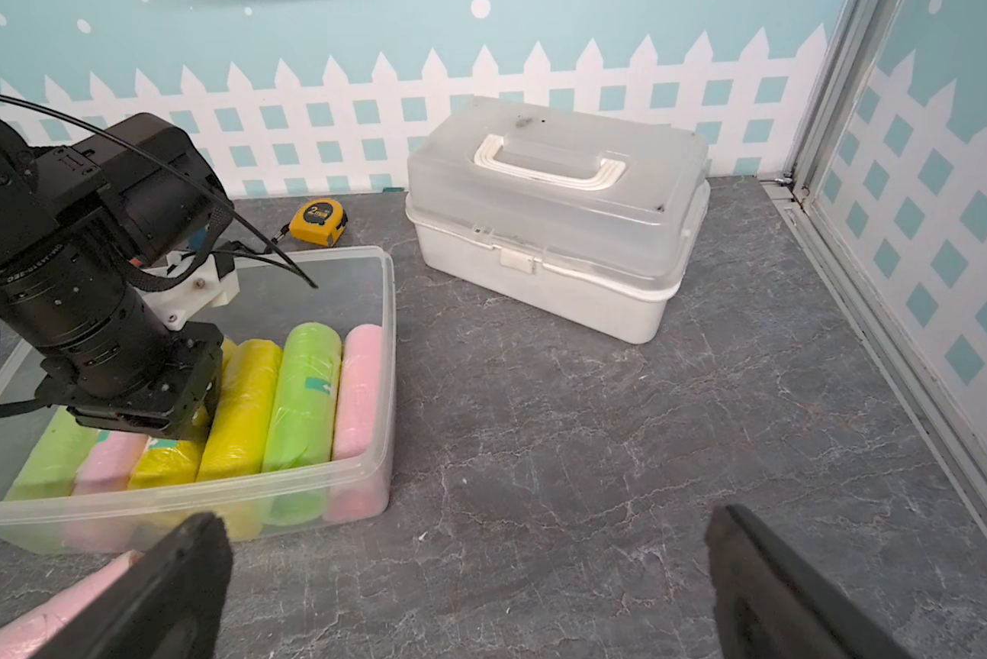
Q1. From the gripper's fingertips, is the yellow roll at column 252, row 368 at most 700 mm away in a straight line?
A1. yes

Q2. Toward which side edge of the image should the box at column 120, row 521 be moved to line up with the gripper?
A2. right

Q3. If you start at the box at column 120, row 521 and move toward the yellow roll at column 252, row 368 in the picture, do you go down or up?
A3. up

